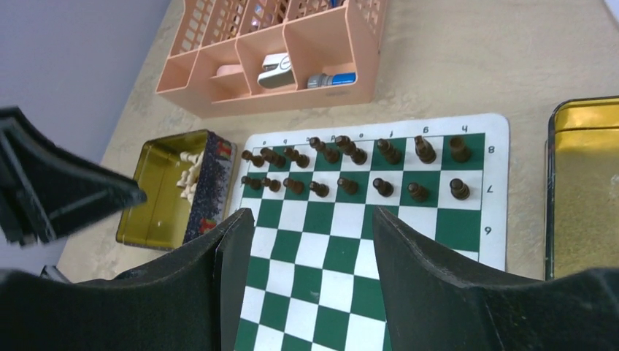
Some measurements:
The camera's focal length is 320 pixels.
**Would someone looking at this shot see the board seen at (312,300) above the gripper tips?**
No

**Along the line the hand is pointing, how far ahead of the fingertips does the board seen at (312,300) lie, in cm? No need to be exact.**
3 cm

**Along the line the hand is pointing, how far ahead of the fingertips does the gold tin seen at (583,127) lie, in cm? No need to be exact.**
10 cm

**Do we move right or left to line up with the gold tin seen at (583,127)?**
Right

